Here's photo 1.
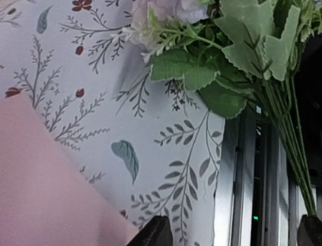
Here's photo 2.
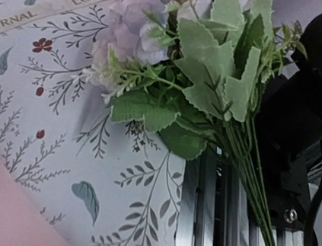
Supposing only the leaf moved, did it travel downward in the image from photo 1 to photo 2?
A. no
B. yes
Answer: B
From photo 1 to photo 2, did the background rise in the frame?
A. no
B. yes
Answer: A
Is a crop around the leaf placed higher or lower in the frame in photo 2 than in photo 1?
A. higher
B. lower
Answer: B
